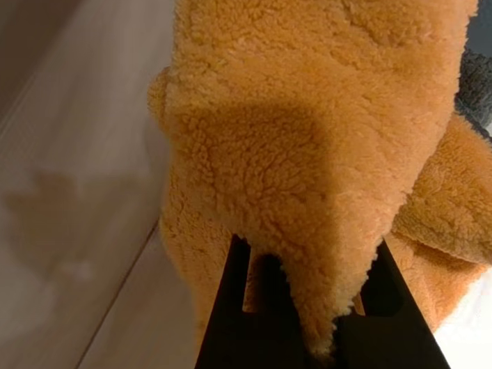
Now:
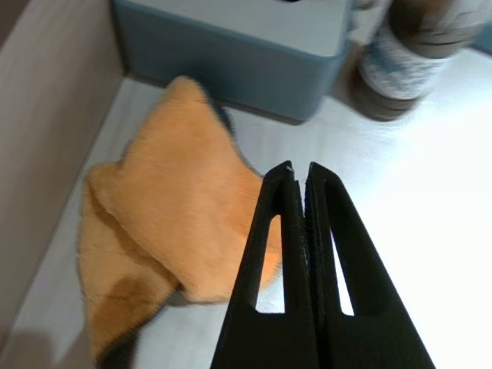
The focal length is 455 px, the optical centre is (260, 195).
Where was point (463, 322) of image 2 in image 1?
out of view
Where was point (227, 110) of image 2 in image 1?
hidden
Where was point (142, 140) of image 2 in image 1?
hidden
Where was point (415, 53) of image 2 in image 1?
out of view
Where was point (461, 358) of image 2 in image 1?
out of view
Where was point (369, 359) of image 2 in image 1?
on the gripper
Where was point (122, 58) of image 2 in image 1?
out of view
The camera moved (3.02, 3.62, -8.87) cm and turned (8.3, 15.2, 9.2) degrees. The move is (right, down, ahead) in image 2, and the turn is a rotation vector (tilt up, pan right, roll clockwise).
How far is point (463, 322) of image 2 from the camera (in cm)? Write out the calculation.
Match in image 1: out of view, so can't triangulate
Estimated depth ≈ 34.9 cm
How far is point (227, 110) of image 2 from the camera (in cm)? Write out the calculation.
Match in image 1: hidden, so can't triangulate
Estimated depth ≈ 38.3 cm
